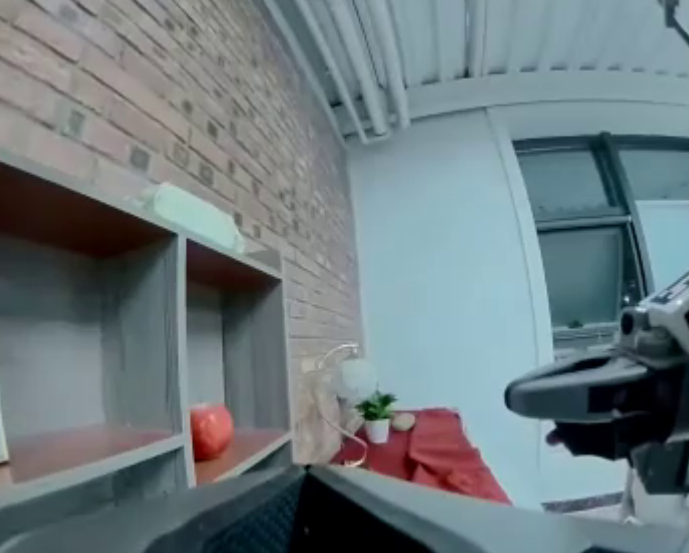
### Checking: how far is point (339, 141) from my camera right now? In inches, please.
Maybe 79.9 inches.

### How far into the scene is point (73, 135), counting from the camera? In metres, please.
Depth: 0.286 metres.

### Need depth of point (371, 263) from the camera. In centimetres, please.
199.3 centimetres, roughly.

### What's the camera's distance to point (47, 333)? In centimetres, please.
The camera is 22.1 centimetres from point (47, 333).

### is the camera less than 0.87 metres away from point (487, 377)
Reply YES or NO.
NO.

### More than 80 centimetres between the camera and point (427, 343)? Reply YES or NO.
YES.

